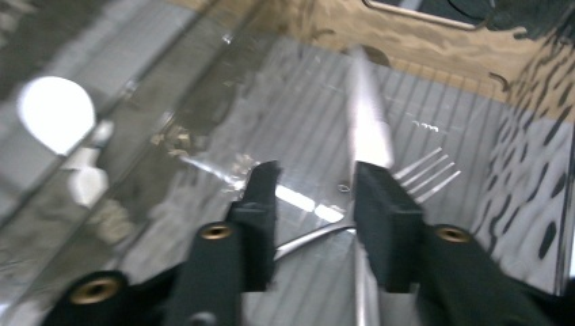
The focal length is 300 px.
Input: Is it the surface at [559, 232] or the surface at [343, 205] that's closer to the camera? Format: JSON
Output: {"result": "surface at [559, 232]"}
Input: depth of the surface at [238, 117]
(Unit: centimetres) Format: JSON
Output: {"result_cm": 19.6}
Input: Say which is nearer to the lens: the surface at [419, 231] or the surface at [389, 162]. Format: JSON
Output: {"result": "surface at [419, 231]"}
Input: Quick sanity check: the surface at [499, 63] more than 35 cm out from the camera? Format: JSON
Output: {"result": false}
